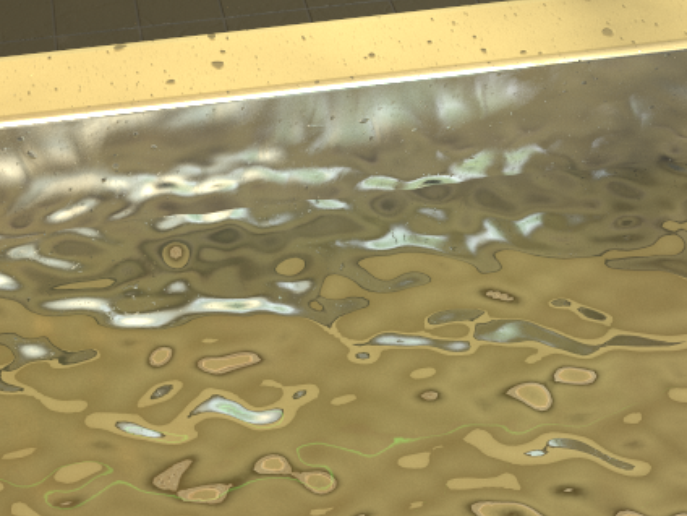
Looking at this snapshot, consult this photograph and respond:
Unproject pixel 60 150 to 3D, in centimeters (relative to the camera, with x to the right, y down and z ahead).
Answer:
(-23, -9, 114)

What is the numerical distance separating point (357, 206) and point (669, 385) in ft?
1.00

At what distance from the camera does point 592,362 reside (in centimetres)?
108

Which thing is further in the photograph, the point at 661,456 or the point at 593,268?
the point at 593,268

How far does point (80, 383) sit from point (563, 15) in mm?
510

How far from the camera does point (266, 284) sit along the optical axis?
3.75ft

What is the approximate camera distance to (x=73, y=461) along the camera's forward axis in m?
1.00

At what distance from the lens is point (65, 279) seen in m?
1.14

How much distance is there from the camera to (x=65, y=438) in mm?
1014

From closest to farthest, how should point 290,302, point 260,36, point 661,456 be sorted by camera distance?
point 661,456
point 290,302
point 260,36

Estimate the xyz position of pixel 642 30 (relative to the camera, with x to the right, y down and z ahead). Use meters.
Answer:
(0.24, -0.19, 1.21)

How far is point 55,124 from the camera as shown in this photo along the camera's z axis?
1124mm

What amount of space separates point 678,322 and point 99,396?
441 mm

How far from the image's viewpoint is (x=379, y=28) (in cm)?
122

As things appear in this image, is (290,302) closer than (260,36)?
Yes

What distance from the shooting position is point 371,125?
119 cm

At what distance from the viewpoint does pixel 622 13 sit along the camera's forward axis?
1234mm

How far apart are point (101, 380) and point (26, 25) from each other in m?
1.71

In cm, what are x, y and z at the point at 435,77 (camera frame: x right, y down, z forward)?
(7, -14, 117)

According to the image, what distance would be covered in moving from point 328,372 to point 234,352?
7 centimetres

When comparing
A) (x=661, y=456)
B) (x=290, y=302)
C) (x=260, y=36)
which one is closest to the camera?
(x=661, y=456)

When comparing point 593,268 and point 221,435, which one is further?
point 593,268

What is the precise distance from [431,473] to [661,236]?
32 centimetres
